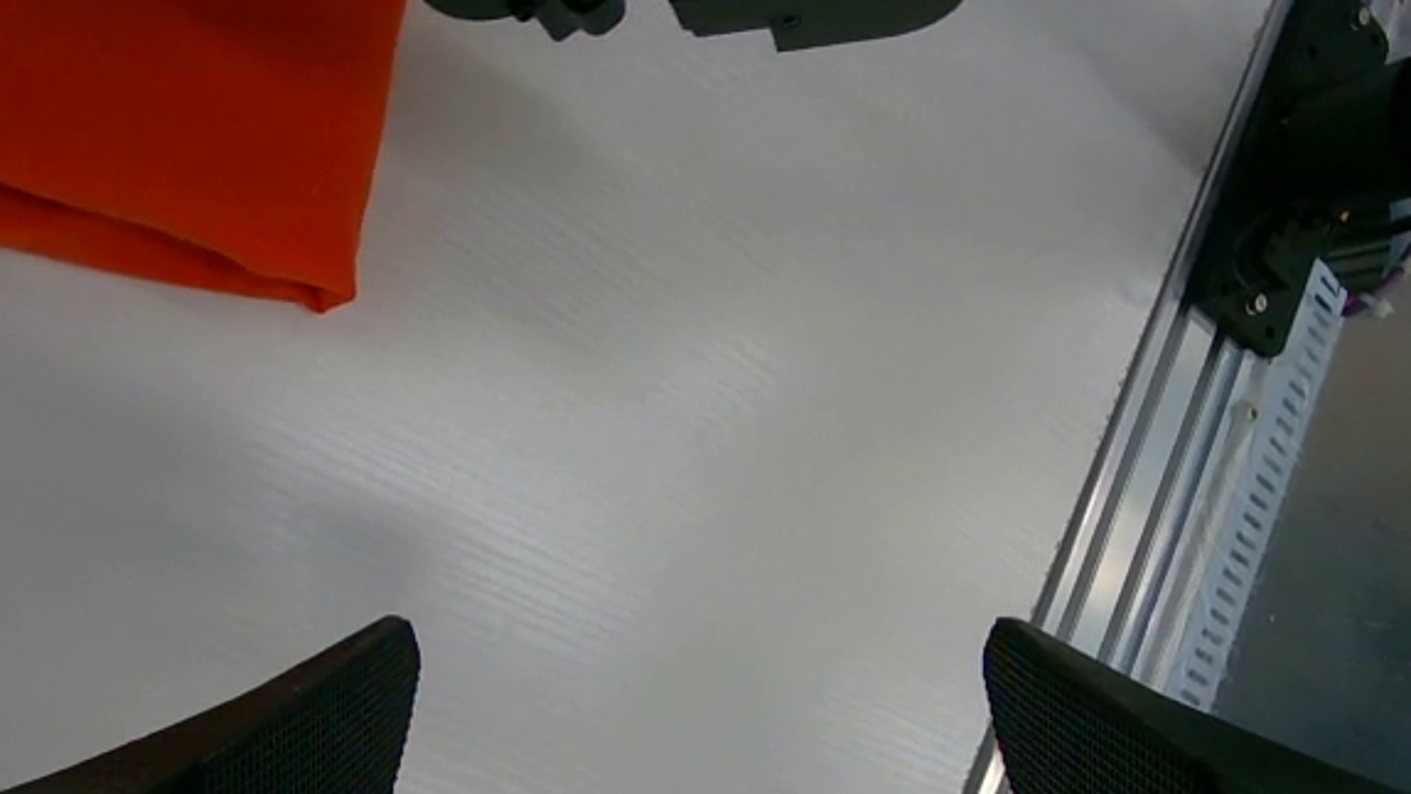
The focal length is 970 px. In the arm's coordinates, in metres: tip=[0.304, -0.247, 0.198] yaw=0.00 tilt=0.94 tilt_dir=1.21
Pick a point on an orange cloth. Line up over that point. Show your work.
Orange cloth: at (158, 104)
Where the gripper would land: (459, 578)
Error right in the image ≈ -0.082 m
Error up in the image ≈ 0.124 m
Image right, in the arm's axes = (cos(yaw), sin(yaw)) = (cos(0.00), sin(0.00)) = (1.000, 0.000)
Image up, in the arm's axes = (-sin(yaw), cos(yaw)) = (0.000, 1.000)
Move = error right · image right + error up · image up = -0.082 · (1.000, 0.000) + 0.124 · (0.000, 1.000) = (-0.082, 0.124) m
Target = tip + move = (0.304, -0.247) + (-0.082, 0.124) = (0.222, -0.123) m
Distance to move = √((-0.082)² + 0.124²) = 0.149 m
Lined up before moving (within 0.02 m)? 0.149 ≥ 0.02, so no
